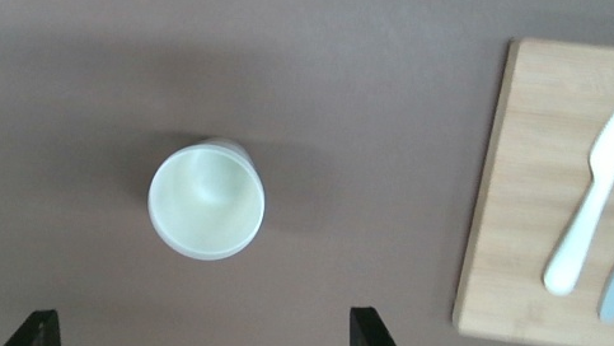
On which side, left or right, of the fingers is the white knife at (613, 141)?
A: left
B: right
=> B
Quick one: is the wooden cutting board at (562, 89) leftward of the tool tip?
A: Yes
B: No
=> B
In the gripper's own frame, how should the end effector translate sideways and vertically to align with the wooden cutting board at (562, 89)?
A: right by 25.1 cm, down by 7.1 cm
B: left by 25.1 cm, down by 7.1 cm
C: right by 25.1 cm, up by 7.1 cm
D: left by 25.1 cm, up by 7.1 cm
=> C
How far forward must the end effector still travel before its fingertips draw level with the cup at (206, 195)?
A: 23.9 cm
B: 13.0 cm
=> A
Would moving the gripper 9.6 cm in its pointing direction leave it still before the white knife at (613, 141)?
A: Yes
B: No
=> A
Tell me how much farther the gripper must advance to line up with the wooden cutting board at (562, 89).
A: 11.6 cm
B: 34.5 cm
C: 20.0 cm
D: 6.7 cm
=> C
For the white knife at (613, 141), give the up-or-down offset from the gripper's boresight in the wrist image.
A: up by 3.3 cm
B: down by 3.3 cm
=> A
